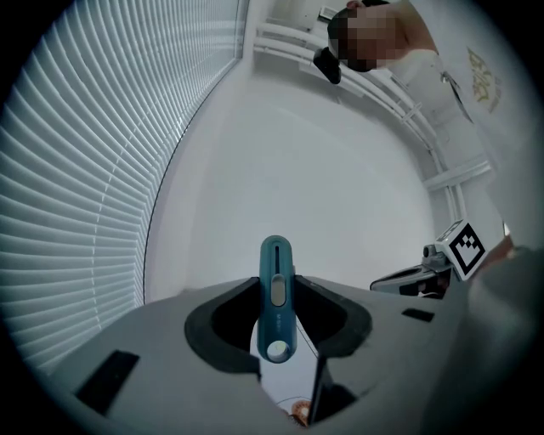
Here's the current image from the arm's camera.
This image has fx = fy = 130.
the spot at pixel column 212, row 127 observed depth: 23.7in
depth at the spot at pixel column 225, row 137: 29.0in
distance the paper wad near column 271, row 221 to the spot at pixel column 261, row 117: Not visible
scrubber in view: No
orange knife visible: No
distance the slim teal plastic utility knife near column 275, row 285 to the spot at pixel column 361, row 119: 76.8in
